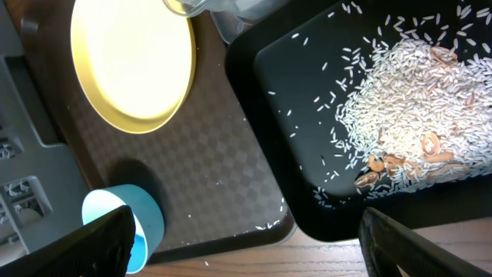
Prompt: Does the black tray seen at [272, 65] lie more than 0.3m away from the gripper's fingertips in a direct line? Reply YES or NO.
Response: NO

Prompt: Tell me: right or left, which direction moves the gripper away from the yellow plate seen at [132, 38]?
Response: Right

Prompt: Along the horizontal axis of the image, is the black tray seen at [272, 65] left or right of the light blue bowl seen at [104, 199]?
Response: Right

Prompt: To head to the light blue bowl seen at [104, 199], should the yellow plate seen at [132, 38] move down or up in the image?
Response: Down

